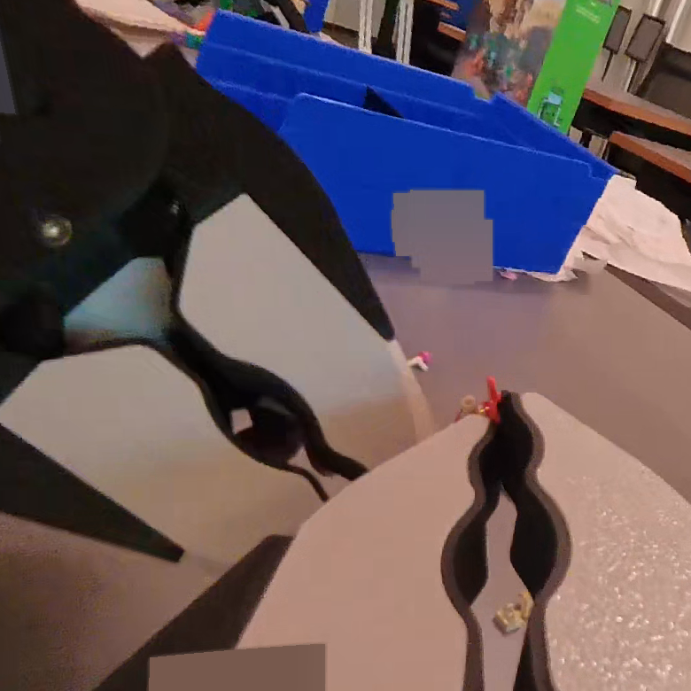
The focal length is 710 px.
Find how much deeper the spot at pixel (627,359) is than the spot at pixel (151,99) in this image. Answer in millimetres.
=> 362 mm
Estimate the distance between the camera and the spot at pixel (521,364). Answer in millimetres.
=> 464 mm
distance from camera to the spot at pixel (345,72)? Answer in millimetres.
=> 705 mm
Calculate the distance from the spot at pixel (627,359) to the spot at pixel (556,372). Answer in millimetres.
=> 91 mm
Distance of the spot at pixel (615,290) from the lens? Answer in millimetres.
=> 673 mm
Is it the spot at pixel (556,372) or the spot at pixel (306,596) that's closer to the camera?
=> the spot at pixel (306,596)
